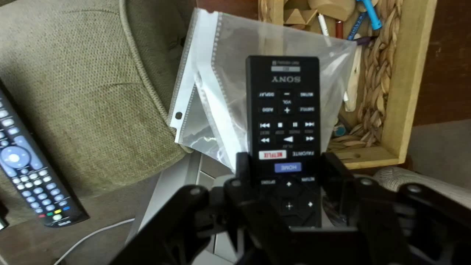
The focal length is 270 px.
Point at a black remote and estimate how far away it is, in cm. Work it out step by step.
Position in the image: (283, 114)
Endpoints: (248, 141), (319, 140)
Size in pixels = sqrt((319 - 248)**2 + (141 - 140)**2) = 71 px
Physical size ~ 4.2 cm
Depth = focal length * physical size / size in pixels = 270 * 4.2 / 71 = 16.0 cm
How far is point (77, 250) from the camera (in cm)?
119.2
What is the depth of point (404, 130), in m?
0.36
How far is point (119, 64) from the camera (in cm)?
31.1
